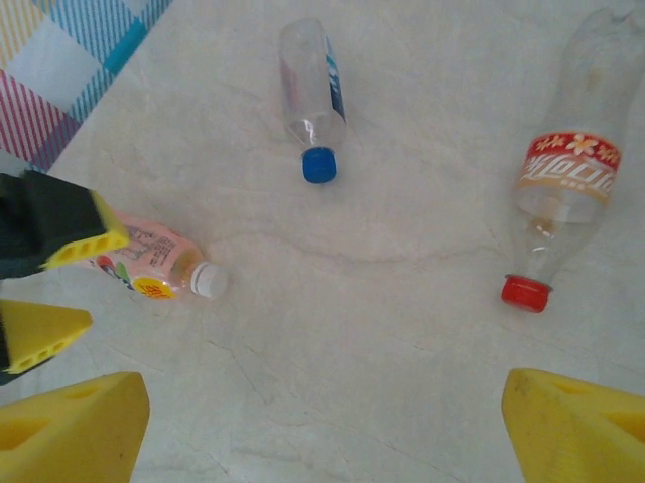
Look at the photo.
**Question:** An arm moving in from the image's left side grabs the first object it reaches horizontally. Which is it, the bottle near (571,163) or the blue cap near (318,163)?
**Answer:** The blue cap

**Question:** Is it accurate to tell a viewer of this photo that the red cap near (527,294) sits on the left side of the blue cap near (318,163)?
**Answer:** No

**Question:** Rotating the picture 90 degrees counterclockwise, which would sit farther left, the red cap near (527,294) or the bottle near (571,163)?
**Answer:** The bottle

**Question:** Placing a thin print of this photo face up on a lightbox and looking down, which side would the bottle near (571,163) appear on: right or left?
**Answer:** Right

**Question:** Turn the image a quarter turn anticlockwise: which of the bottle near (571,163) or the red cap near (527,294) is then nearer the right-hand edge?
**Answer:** The red cap

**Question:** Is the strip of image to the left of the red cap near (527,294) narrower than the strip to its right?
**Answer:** No

